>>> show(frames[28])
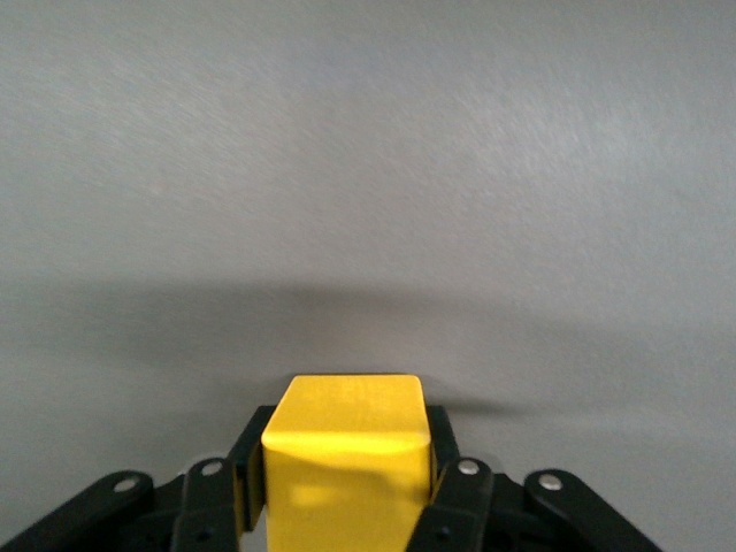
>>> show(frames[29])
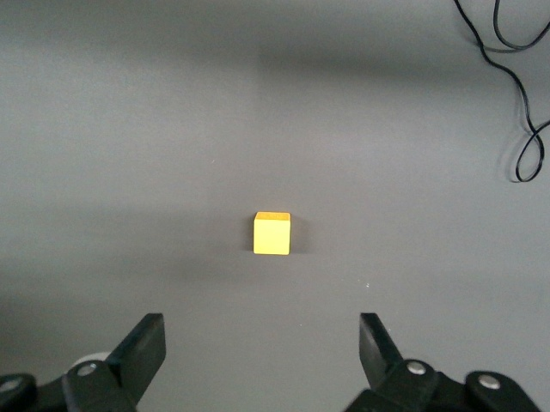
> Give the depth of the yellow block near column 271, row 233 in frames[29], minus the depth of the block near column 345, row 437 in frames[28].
33.7 centimeters
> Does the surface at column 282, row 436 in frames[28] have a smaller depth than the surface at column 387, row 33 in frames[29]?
yes
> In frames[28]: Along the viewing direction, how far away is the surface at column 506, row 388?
18.1 centimeters
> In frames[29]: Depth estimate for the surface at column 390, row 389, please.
9.5 centimeters
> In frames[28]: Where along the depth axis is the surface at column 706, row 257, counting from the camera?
17.4 centimeters
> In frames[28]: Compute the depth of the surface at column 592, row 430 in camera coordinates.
18.2 centimeters
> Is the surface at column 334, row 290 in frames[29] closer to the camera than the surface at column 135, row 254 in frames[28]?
no
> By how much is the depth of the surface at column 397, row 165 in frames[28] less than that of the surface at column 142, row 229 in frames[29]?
34.4 centimeters
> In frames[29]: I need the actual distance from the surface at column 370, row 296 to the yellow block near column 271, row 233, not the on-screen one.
20.5 centimeters
